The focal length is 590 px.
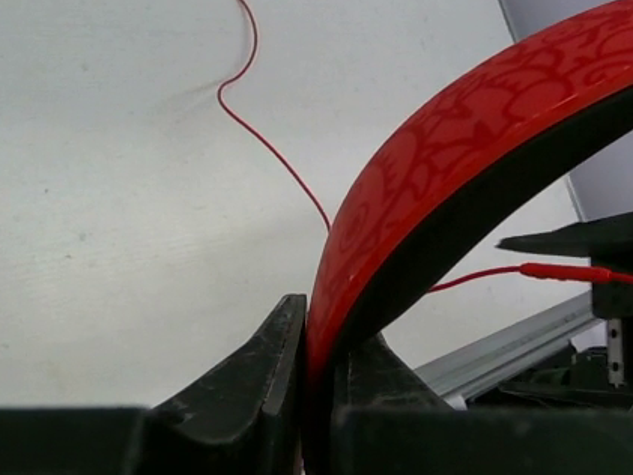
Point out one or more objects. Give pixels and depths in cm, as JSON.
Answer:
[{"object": "red headband", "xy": [510, 101], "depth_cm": 8.6}]

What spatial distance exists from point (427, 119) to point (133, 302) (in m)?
0.433

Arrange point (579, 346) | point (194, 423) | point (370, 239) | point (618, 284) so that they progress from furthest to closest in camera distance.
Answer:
point (579, 346)
point (618, 284)
point (370, 239)
point (194, 423)

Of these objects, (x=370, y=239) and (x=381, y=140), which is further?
(x=381, y=140)

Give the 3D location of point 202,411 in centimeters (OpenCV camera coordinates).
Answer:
(-1.4, 2.2, 7.6)

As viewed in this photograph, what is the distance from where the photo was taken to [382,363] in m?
0.095

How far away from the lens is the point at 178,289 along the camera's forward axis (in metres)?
0.513

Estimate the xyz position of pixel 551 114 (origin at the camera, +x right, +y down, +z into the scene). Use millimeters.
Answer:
(32, -17, 79)

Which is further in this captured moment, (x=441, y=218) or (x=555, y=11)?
(x=555, y=11)

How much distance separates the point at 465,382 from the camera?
64.1 centimetres

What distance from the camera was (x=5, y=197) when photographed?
1.520 ft

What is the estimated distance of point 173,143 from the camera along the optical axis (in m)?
0.544

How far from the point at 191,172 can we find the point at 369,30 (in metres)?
0.303

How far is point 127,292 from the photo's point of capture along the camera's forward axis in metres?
0.491

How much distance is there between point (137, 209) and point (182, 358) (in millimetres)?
132

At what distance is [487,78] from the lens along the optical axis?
94 millimetres

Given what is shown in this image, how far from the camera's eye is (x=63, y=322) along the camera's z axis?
1.515 ft
